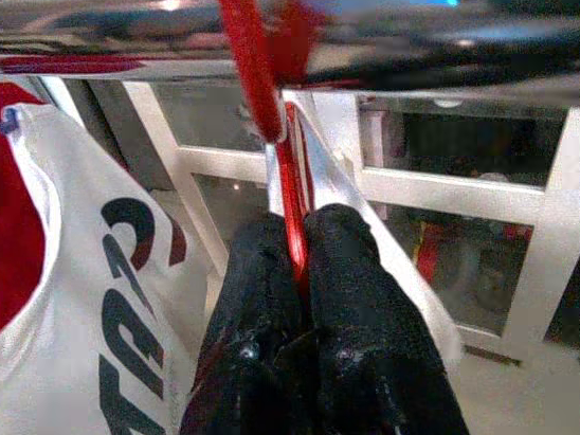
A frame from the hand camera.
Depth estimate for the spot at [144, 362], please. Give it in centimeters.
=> I'd say 32 centimeters.
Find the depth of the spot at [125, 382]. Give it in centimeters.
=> Roughly 29 centimeters.
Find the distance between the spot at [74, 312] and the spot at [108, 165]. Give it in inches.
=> Approximately 5 inches.
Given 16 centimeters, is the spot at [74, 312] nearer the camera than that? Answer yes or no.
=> no
